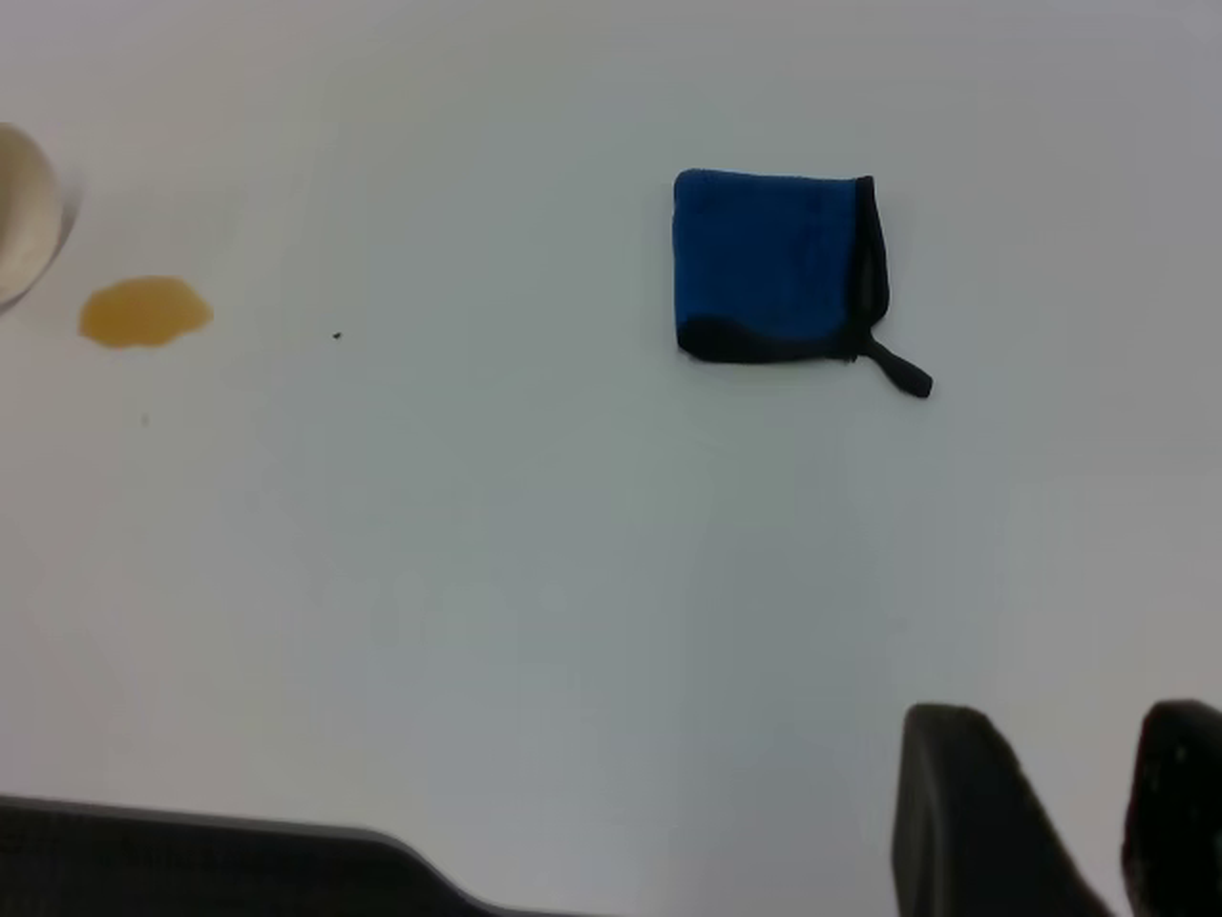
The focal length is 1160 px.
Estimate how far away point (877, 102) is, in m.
0.683
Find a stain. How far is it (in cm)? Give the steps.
Location: (144, 314)
Edges: (78, 315), (211, 308)
Size in pixels = √((211 − 78)² + (315 − 308)²) = 133 px
Actual size ≈ 6.6 cm
Distance from the camera = focal length × actual size ÷ size in pixels = 1160 × 6.6 ÷ 133 = 57.6 cm
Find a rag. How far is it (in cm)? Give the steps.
Location: (774, 264)
Edges: (674, 277), (888, 287)
Size in pixels = √((888 − 674)² + (287 − 277)²) = 214 px
Actual size ≈ 11.0 cm
Distance from the camera = focal length × actual size ÷ size in pixels = 1160 × 11.0 ÷ 214 = 59.6 cm
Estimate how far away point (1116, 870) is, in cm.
45.7
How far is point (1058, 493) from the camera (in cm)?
54.6
